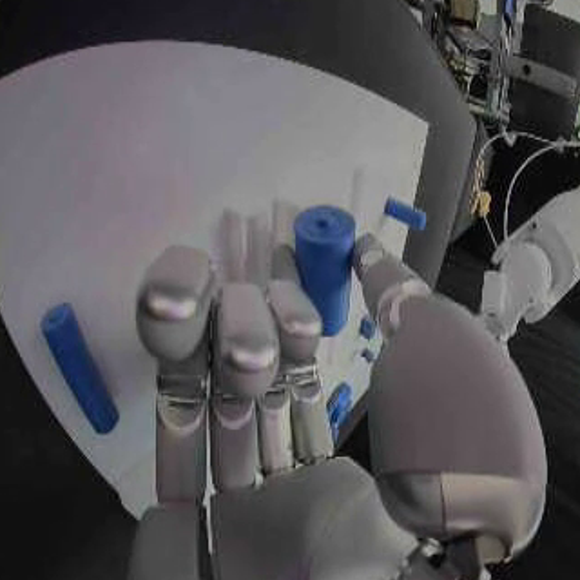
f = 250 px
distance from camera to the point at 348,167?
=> 18.1 centimetres
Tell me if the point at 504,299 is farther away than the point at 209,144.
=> Yes
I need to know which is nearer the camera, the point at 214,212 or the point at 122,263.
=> The point at 122,263
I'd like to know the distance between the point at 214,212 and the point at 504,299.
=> 39.2 centimetres
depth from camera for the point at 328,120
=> 15.2 centimetres
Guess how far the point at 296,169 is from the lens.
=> 14.9 centimetres
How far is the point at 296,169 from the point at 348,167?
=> 5.5 centimetres
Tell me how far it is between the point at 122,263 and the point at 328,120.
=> 14.0 centimetres
